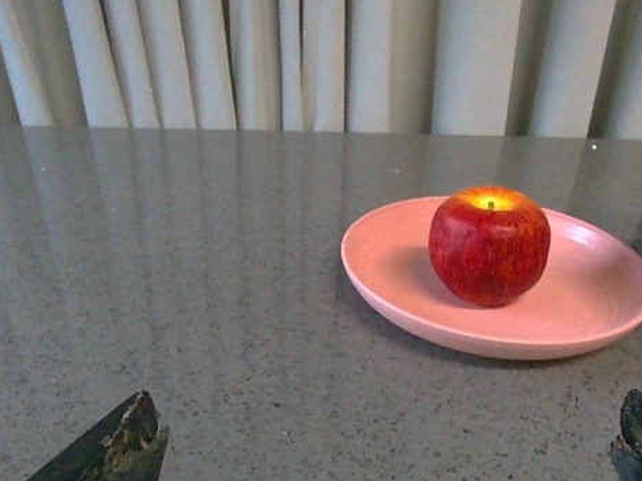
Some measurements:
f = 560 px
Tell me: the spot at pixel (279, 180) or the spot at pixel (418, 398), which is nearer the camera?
the spot at pixel (418, 398)
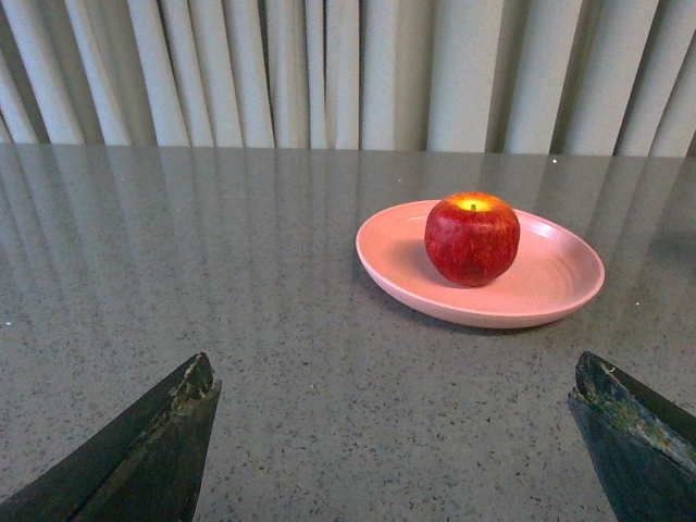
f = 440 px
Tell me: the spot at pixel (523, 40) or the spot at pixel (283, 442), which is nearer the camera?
the spot at pixel (283, 442)
